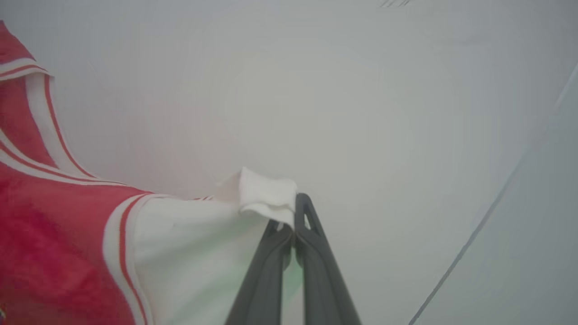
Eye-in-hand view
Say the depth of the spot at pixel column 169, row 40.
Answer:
41.7 centimeters.
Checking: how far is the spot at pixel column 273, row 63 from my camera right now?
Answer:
39.8 centimeters.
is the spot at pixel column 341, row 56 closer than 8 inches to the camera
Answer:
No.
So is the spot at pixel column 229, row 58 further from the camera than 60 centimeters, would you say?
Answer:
No.
